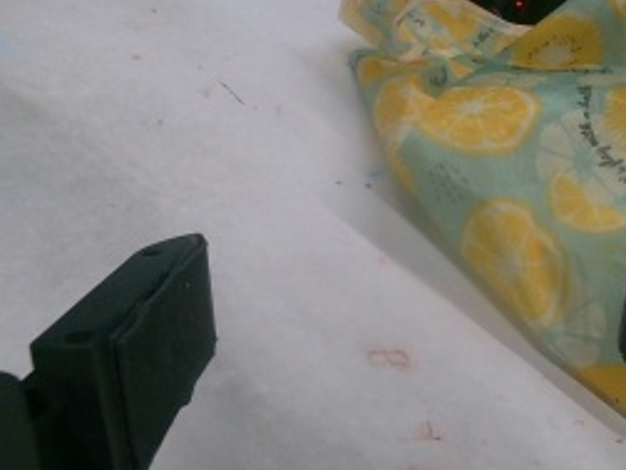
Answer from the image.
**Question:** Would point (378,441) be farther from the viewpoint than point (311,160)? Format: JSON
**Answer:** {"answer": false}

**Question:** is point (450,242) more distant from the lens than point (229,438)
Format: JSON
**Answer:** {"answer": true}

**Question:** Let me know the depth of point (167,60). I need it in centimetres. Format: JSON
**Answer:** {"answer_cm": 29}

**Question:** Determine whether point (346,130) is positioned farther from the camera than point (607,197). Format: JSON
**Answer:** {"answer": true}

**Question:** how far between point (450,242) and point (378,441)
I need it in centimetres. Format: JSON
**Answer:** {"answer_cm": 9}

